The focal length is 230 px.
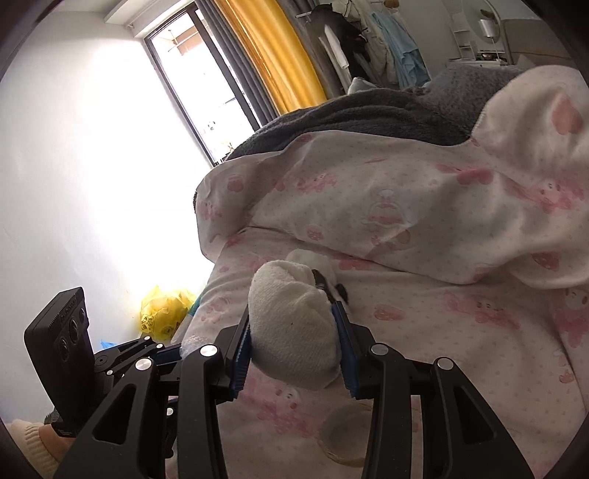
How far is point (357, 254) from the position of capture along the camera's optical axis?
256 mm

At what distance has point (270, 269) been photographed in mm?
108

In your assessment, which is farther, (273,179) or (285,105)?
(285,105)

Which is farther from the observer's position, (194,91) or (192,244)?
(194,91)

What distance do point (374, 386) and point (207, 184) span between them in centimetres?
40.7

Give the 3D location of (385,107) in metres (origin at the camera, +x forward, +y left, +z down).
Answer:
(0.267, -0.135, -0.209)

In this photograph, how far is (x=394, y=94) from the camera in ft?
0.955

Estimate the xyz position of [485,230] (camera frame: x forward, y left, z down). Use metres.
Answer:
(0.134, -0.155, -0.015)

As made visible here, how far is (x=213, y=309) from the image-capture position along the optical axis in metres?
0.294

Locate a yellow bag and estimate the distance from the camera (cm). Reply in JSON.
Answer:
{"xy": [166, 313], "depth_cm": 94.7}

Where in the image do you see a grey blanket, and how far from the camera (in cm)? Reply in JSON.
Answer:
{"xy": [350, 118], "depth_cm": 30.6}

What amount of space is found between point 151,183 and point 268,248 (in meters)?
1.478

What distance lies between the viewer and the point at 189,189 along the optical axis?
178.7 cm

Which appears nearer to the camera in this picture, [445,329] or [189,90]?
[445,329]

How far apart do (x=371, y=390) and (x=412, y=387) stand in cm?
1.6

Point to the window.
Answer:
(206, 85)

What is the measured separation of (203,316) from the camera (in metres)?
0.293

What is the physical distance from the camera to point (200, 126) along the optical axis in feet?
6.755

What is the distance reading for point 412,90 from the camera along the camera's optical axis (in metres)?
0.288

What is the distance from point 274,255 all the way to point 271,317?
253mm
